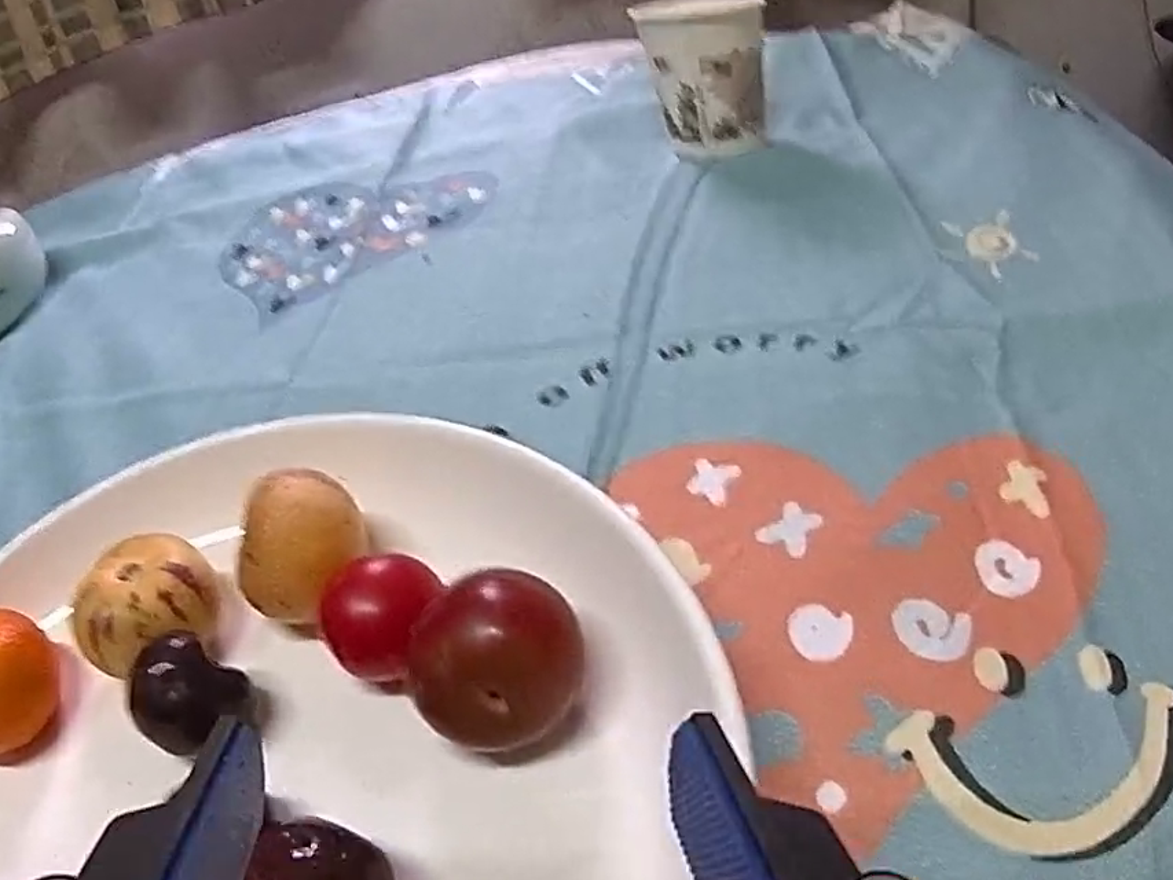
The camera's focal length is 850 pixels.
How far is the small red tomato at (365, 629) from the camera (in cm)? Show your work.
True size ≈ 3.2 cm
Opposite edges: (348, 672), (398, 552)
Size in the image = √((398 - 348)² + (672 - 552)²) = 130 px
Depth = focal length × true size / size in the image = 850 × 3.2 / 130 = 20.9 cm
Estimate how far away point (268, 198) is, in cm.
51.4
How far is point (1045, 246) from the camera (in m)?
0.268
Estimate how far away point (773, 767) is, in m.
0.178
